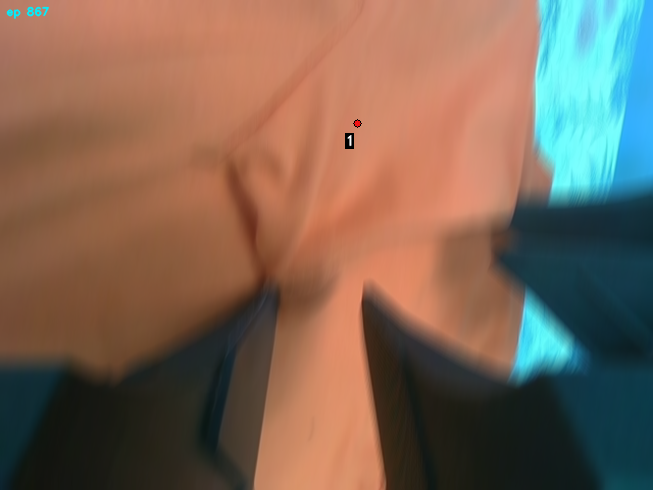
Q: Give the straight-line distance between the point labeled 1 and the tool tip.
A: 6.5 centimeters
